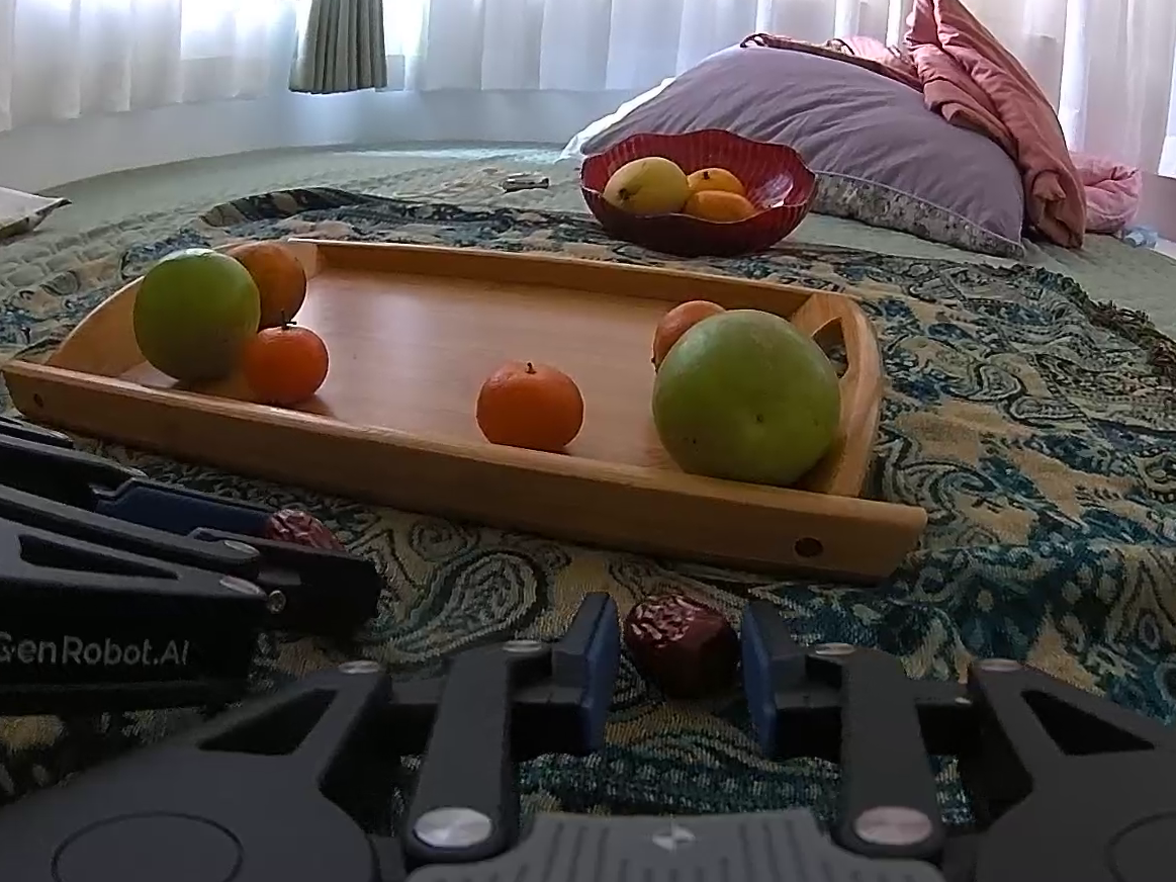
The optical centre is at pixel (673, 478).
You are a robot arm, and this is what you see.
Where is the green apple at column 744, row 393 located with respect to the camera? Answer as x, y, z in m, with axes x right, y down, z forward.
(0.019, -0.010, 0.208)
